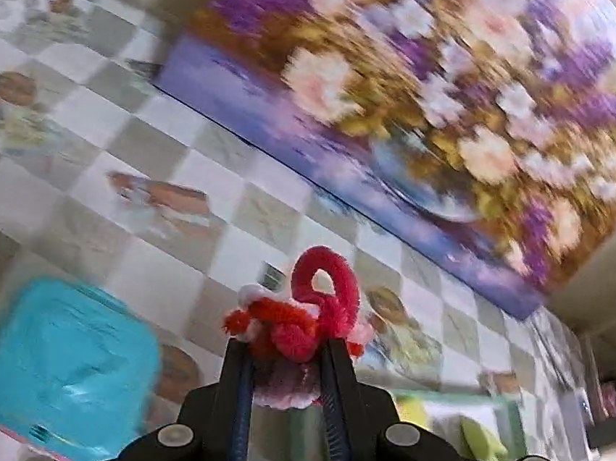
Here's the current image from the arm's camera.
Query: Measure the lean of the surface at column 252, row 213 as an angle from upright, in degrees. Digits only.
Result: 90
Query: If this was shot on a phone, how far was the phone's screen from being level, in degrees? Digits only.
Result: 49
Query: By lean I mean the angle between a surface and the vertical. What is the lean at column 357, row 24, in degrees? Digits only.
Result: 17
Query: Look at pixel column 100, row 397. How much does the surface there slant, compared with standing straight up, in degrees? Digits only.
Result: 81
